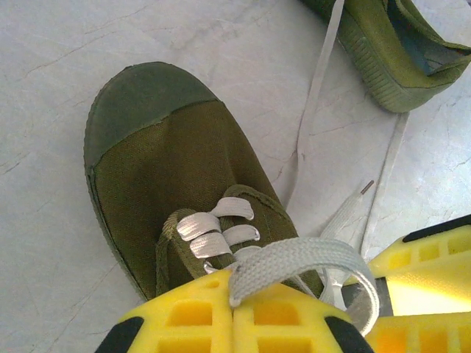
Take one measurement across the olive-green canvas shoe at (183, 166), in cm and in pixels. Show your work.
Real span ≈ 9.4 cm
Edges: (96, 214), (243, 135)
Apparent span = √((243 - 96)² + (214 - 135)²) = 167 px
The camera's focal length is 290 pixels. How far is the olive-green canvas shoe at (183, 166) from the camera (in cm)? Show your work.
Distance = focal length × real span / apparent span = 290 × 9.4 / 167 = 16.3 cm
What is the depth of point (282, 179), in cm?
22.8
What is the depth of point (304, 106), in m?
0.26
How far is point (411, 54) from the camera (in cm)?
25.6
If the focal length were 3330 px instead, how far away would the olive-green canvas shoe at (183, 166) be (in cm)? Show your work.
Distance = focal length × real span / apparent span = 3330 × 9.4 / 167 = 187.4 cm
